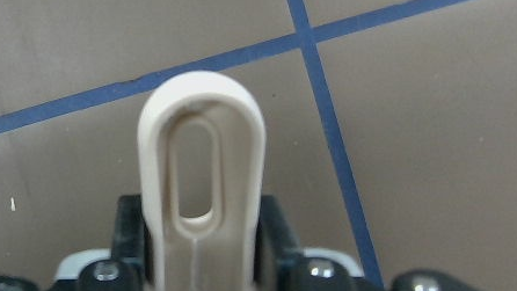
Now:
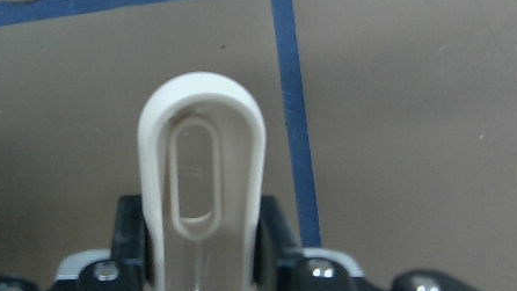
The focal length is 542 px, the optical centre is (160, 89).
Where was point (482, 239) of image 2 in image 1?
[499, 219]
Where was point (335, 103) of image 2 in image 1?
[363, 126]
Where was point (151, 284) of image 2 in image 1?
moved
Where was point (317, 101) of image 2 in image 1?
[349, 126]
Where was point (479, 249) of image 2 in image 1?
[498, 228]
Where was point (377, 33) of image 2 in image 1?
[386, 71]
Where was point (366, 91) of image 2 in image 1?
[386, 114]
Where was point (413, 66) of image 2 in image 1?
[418, 92]
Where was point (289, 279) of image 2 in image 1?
on the gripper
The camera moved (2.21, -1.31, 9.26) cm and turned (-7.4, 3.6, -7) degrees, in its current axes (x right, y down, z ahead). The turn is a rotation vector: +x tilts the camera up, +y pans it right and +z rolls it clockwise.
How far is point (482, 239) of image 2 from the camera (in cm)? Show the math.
Match in image 1: (499, 219)
Lens distortion: small
Corrected for the turn = (499, 219) rotated by (7.4, -3.6, 7) degrees = (433, 179)
Shift in y = 179 - 239 = -60 px
Pixels from centre = 179 - 89 = 90 px
Depth = (focal length * move down - pixels from centre * move ahead) / shift = (542 * (-1.31) - 90 * 9.26) / (-60) = (-710.02 - 833.4) / (-60) = -1543.42 / (-60) = 25.7 cm
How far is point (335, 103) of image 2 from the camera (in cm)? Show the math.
Match in image 1: (363, 126)
Lens distortion: small
Corrected for the turn = (363, 126) rotated by (7.4, -3.6, 7) degrees = (323, 78)
Shift in y = 78 - 103 = -25 px
Pixels from centre = 78 - 89 = -11 px
Depth = (focal length * move down - pixels from centre * move ahead) / shift = (542 * (-1.31) - (-11) * 9.26) / (-25) = (-710.02 - (-101.86)) / (-25) = -608.16 / (-25) = 24.3 cm
